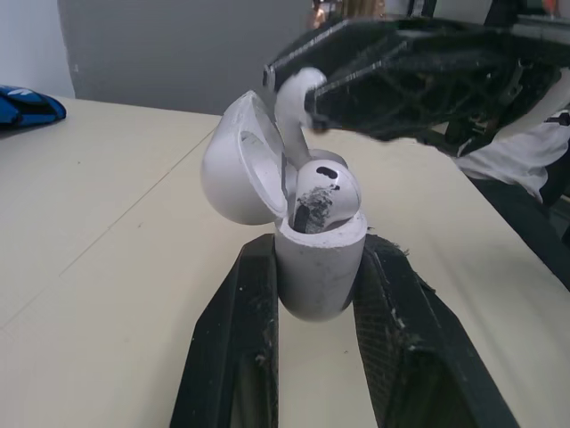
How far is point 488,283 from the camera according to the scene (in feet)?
0.97

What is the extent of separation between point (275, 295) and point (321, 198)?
0.02 metres

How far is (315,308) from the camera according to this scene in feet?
0.26

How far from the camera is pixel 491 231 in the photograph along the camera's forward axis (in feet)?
1.23

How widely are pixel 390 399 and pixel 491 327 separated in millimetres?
230

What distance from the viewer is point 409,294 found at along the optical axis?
0.214ft

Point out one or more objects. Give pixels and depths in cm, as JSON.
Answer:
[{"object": "lid", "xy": [233, 160], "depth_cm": 6.9}, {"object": "earbud case", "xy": [319, 286], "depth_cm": 7.5}]

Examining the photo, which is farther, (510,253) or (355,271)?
(510,253)

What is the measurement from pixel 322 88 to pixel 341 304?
0.05 metres

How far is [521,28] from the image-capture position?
11.0cm

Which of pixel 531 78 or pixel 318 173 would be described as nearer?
pixel 318 173

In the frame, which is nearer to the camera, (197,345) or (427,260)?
(197,345)

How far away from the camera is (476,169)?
951 millimetres

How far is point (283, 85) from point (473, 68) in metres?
0.05

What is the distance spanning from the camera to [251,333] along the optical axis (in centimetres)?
6.0

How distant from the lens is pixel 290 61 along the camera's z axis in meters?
0.09

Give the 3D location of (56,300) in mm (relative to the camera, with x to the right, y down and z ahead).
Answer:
(-153, 57, 233)

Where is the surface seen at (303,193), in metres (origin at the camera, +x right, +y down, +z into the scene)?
(0.004, -0.004, 0.073)
